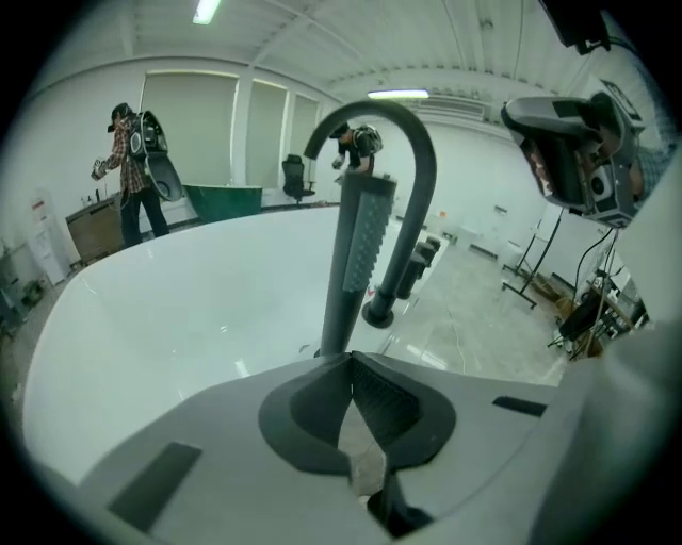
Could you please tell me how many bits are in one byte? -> Eight bits
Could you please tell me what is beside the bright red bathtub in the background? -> The tub is green, not red; an office chair is beside it.
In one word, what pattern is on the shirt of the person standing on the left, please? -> Plaid
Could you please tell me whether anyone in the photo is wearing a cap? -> Yes, someone is.
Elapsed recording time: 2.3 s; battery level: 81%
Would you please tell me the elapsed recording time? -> The elapsed recording time is 2.3 s.
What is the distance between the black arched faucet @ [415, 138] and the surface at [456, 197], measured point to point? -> About 4.29 m
